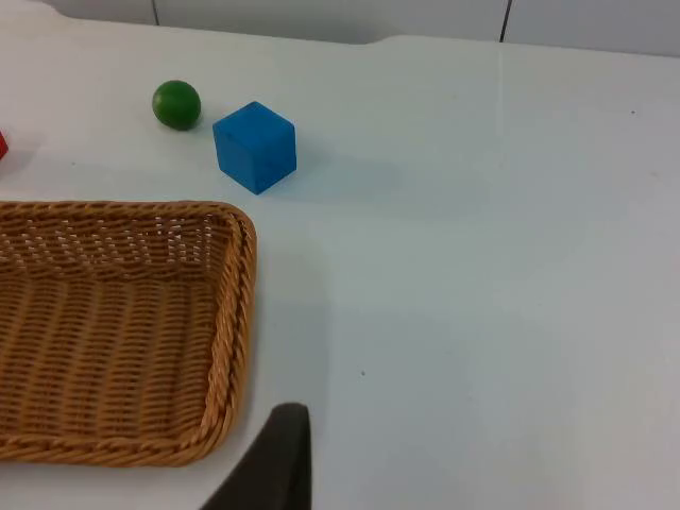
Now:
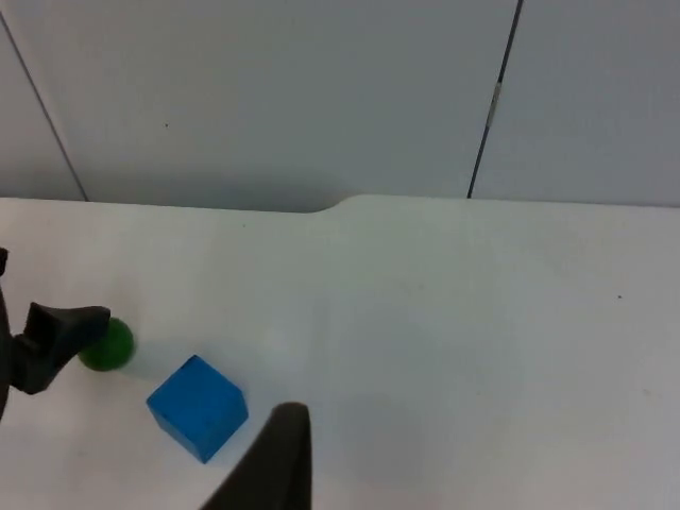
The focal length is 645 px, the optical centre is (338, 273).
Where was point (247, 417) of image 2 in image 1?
[294, 166]
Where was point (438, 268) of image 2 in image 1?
[470, 86]
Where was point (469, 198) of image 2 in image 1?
[500, 41]
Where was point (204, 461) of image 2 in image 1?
[257, 192]
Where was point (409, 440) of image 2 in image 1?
[437, 191]
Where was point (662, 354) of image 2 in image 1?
[671, 149]
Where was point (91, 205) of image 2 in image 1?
[165, 32]
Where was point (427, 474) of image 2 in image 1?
[452, 212]
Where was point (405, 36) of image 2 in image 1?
out of view
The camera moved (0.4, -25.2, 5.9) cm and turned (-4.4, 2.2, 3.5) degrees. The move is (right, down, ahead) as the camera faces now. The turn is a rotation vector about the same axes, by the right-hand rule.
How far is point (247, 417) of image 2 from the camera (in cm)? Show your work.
In image 1: (294, 166)
Lens distortion: small
Corrected for the turn = (294, 166) rotated by (4.4, -2.2, -3.5) degrees = (260, 118)
Parallax in y = 118 − 417 = -299 px
Pixels from centre = 118 − 273 = -155 px
Depth = (focal length × move down − pixels from centre × move ahead) ÷ parallax = (645 × (-25.2) − (-155) × 5.9) ÷ (-299) = (-16254 − (-914.5)) ÷ (-299) = -15339.5 ÷ (-299) = 51.3 cm
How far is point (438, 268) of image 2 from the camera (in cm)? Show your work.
In image 1: (470, 86)
Lens distortion: small
Corrected for the turn = (470, 86) rotated by (4.4, -2.2, -3.5) degrees = (434, 25)
Parallax in y = 25 − 268 = -243 px
Pixels from centre = 25 − 273 = -248 px
Depth = (focal length × move down − pixels from centre × move ahead) ÷ parallax = (645 × (-25.2) − (-248) × 5.9) ÷ (-243) = (-16254 − (-1463.2)) ÷ (-243) = -14790.8 ÷ (-243) = 60.9 cm
